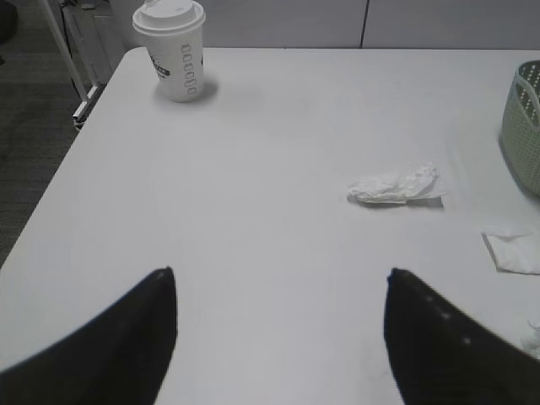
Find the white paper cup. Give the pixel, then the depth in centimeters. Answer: [170, 50], 51.9 centimeters
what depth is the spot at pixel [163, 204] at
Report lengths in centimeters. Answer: 46.0
